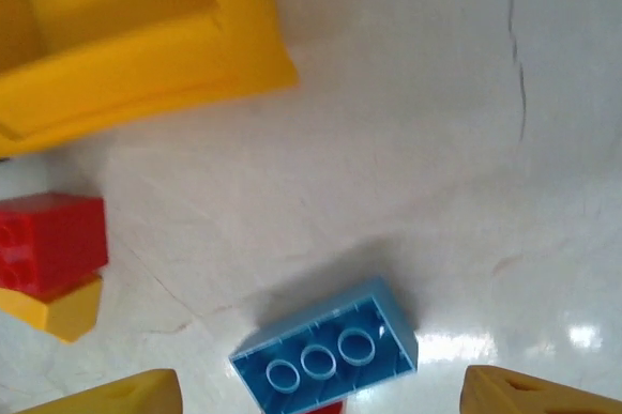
Would cropping away the left half of this picture keep the yellow brick seen at 66,313 in view?
no
Suppose the yellow brick seen at 66,313 stays put and the gripper edges right from the camera's view. Does the gap between them shrink?
no
